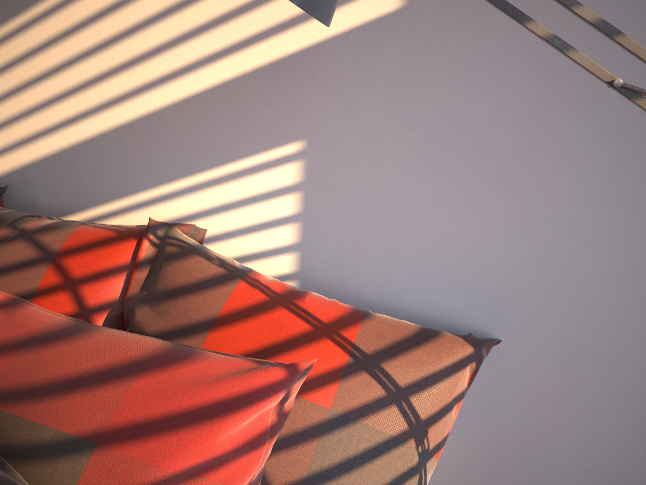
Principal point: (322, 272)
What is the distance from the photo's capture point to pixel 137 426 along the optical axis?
786mm

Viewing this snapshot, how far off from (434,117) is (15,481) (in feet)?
3.05

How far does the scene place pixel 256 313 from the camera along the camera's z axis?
1049 mm

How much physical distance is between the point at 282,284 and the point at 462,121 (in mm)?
477

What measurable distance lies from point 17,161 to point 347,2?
107cm

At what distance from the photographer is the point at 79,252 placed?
122cm

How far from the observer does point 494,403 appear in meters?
1.20

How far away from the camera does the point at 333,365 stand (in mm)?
991

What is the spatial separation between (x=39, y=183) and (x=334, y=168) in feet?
3.01

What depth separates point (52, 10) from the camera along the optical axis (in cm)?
142

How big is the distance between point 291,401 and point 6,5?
1347mm

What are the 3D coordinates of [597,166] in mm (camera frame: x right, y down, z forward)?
(495, -192, 1006)

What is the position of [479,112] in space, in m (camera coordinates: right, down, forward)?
(0.30, -0.31, 1.06)

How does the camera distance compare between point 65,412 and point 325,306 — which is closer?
point 65,412

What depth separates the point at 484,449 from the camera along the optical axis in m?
1.24

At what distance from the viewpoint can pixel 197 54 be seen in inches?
50.4

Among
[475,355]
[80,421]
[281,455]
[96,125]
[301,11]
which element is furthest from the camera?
[96,125]

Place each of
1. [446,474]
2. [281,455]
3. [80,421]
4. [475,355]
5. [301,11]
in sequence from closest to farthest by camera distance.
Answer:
1. [80,421]
2. [281,455]
3. [475,355]
4. [301,11]
5. [446,474]

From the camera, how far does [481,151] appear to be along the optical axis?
108 cm

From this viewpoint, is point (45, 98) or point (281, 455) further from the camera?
point (45, 98)

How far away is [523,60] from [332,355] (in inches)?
25.0

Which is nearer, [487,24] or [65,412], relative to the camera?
[65,412]

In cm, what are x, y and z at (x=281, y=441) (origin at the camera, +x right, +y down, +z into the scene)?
(-7, 28, 93)
